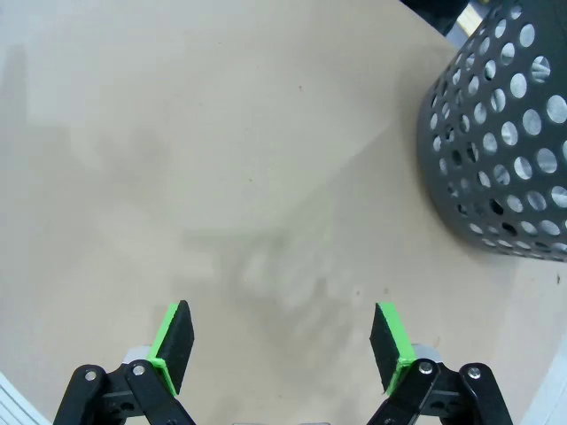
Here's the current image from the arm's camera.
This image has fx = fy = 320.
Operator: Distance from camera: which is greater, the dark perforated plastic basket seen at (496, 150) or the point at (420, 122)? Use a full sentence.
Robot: Out of the dark perforated plastic basket seen at (496, 150) and the point at (420, 122), the one further from the camera is the point at (420, 122).
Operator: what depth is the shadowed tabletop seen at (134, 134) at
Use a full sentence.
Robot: The depth of the shadowed tabletop seen at (134, 134) is 24.0 cm.
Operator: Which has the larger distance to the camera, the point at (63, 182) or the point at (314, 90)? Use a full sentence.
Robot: In this photo, of the point at (63, 182) and the point at (314, 90), the more distant one is the point at (314, 90).
